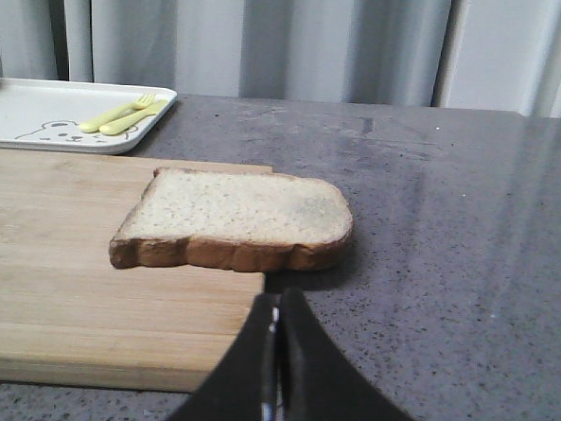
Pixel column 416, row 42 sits 27.8 inches from the camera.
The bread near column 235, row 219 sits 11.1 inches from the camera.
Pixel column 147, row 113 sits 22.8 inches from the camera.
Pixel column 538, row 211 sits 15.6 inches from the camera.
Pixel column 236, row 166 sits 16.0 inches from the camera.
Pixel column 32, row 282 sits 9.5 inches from the camera.
